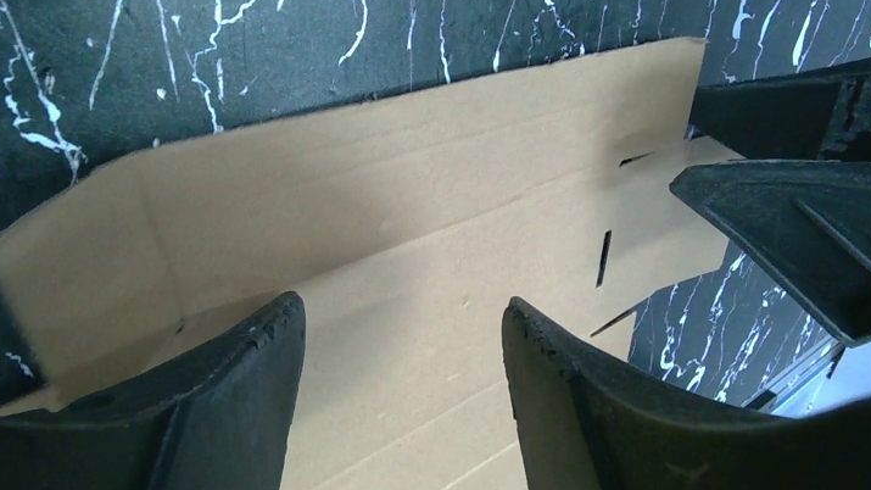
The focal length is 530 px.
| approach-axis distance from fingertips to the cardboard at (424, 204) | 36 mm. |
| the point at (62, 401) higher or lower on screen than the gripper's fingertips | Lower. |
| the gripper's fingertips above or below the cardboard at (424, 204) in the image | Below. |
